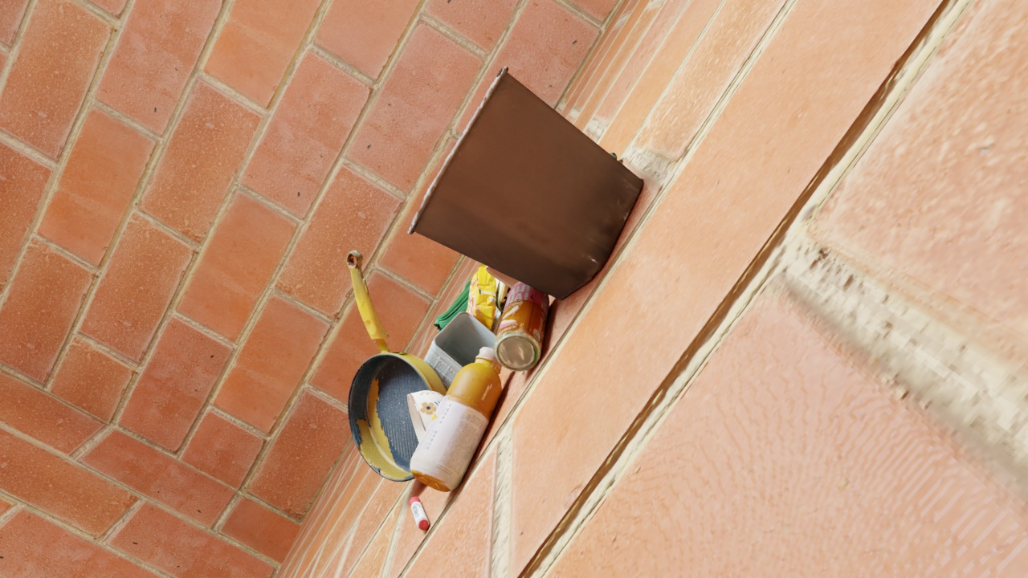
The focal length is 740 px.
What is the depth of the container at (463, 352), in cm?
115.4
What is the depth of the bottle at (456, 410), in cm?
93.9
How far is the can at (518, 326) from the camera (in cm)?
93.5
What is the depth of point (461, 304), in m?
1.320
